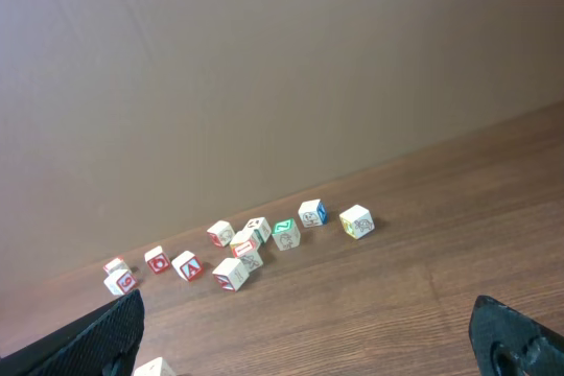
If I'm looking through this camera, how far away is the small whitish wooden letter cube at (355, 217)? Give it in centimetres. Just the number.
44.4
Is the gripper more to the left than the small whitish wooden letter cube at (355, 217) is? True or false?
True
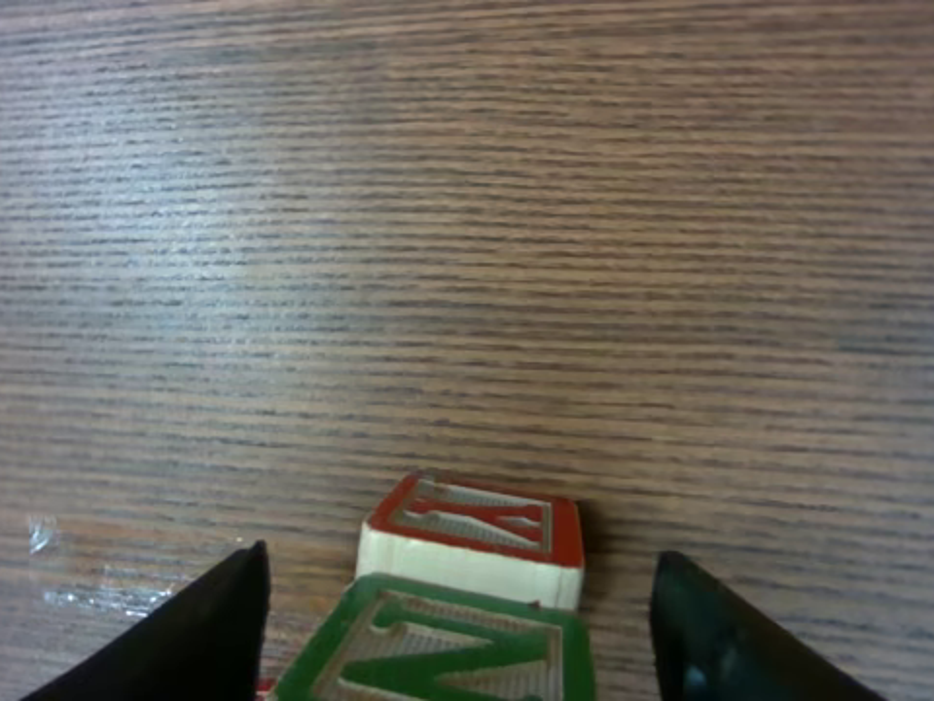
If I'm looking through this camera, how far away is the small whitish wooden letter cube at (458, 534)? Give it in centimetres. Just the number.
9.0
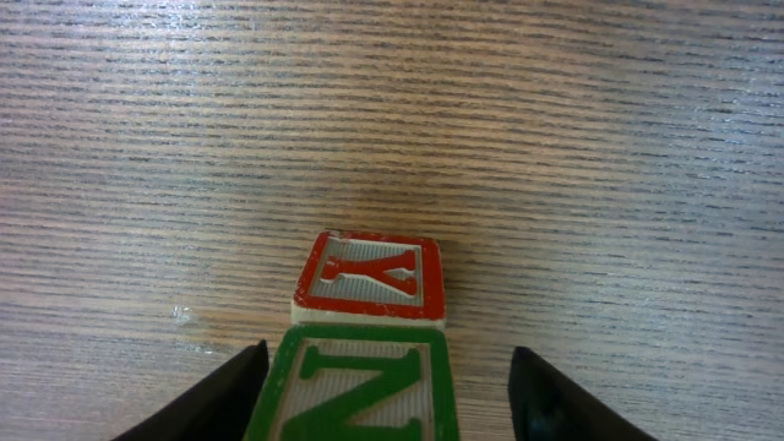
If I'm looking through this camera, how far away is the cube at (358, 386)? Give it in centimetres. Just the number.
6.2
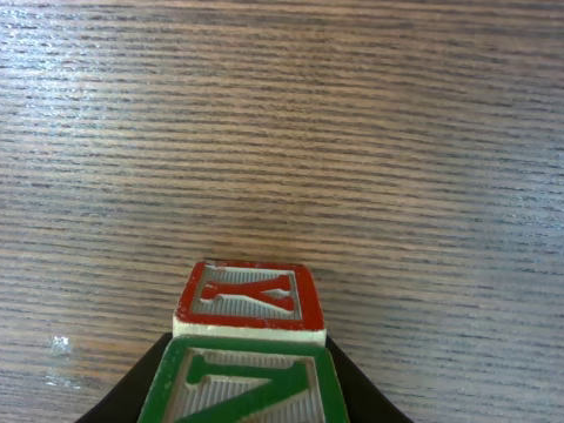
If I'm looking through this camera, how far away is the cube at (247, 300)? Give it in centimetres. Just the number.
8.1
